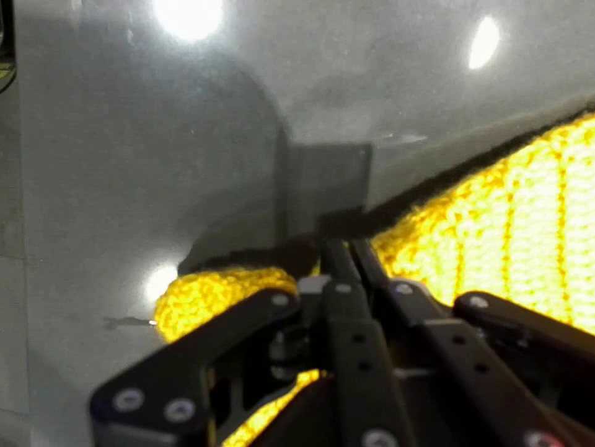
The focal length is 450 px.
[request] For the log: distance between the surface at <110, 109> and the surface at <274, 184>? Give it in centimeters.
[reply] It comes to 9 cm.
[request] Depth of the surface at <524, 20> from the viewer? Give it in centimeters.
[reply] It's roughly 20 cm from the lens.
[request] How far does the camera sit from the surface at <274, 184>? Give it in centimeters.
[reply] I'd say 23 cm.
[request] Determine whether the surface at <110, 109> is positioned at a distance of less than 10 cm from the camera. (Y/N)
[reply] N.
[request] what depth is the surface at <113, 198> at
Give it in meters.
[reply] Looks like 0.23 m.
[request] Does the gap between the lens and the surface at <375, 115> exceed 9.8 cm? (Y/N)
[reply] Y.
